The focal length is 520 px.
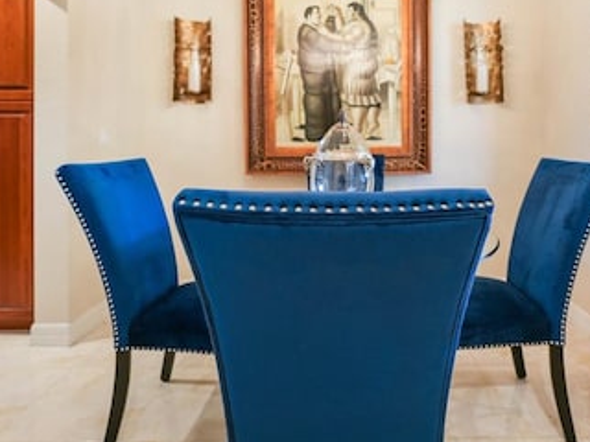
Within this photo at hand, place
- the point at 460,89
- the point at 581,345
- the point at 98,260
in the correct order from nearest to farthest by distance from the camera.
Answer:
1. the point at 98,260
2. the point at 581,345
3. the point at 460,89

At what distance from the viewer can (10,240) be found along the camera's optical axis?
320 centimetres

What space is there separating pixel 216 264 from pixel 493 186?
2.93 m

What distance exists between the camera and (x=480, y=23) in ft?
11.0

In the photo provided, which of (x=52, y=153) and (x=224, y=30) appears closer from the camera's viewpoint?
(x=52, y=153)

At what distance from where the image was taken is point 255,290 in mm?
1021

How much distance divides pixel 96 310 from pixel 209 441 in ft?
5.28

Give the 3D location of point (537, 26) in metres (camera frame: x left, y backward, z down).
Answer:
(-1.69, -3.30, -1.35)

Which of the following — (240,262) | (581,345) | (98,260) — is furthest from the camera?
(581,345)

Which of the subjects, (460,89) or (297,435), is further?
(460,89)

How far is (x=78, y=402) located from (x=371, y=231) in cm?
197

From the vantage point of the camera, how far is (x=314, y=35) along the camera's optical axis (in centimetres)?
343

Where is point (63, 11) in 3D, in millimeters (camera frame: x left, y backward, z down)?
(1229, -2821, -1134)

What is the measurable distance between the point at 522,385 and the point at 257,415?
5.40 ft

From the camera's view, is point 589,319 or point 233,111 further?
point 233,111

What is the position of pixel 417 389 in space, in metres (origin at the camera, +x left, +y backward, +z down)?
(-0.26, -1.11, 0.35)

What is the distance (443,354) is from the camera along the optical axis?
1072 millimetres

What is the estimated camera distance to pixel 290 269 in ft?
3.23

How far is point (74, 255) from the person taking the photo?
310 cm

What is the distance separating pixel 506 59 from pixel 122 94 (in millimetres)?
2609

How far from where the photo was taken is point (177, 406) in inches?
92.2

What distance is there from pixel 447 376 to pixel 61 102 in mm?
2565

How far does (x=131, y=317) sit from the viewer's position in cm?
191
